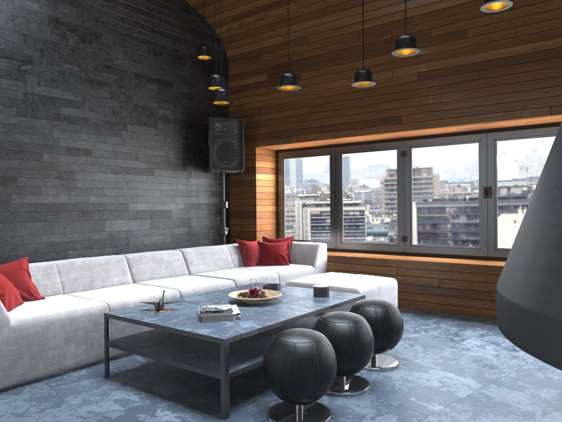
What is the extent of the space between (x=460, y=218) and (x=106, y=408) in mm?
4205

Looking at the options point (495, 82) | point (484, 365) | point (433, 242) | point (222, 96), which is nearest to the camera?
point (484, 365)

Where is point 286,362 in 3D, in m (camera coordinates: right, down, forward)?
(0.03, 0.77, 2.47)

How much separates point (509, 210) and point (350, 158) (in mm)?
2030

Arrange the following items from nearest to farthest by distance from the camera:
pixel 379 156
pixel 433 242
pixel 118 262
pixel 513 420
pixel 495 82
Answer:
pixel 513 420, pixel 118 262, pixel 495 82, pixel 433 242, pixel 379 156

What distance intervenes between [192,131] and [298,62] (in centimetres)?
165

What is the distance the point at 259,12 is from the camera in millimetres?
6249

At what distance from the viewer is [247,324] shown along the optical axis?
9.57 feet

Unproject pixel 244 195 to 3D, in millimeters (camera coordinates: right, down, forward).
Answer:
(-514, -206, 6849)

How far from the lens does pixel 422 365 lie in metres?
3.46

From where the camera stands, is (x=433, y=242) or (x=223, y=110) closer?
(x=433, y=242)

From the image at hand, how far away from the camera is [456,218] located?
553cm

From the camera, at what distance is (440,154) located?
5632mm

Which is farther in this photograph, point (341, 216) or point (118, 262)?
point (341, 216)

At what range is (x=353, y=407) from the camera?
273 cm

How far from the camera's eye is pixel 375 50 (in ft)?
18.4

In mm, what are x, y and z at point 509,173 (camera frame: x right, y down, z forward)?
(2435, -390, 5185)

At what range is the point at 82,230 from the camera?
5207 millimetres

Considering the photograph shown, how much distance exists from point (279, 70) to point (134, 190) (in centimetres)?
245

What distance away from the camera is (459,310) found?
5.05 metres

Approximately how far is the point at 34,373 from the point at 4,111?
8.69ft

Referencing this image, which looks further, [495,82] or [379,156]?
[379,156]

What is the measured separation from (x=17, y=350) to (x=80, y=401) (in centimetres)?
58
